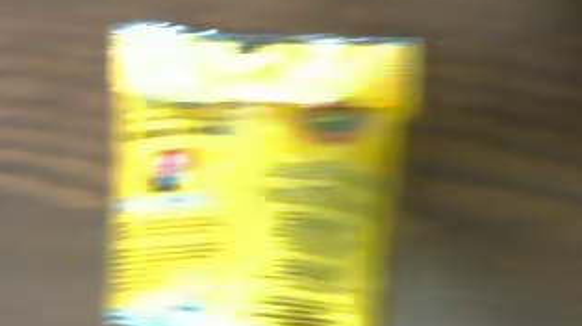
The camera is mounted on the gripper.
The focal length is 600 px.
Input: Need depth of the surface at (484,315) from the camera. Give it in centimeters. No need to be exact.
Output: about 22 cm
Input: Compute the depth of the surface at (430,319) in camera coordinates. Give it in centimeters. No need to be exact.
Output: about 22 cm
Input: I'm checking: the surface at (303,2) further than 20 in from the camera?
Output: no
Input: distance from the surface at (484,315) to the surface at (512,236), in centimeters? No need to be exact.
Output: about 3 cm
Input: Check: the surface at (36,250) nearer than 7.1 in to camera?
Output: no
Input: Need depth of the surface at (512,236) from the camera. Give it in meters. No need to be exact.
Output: about 0.22 m
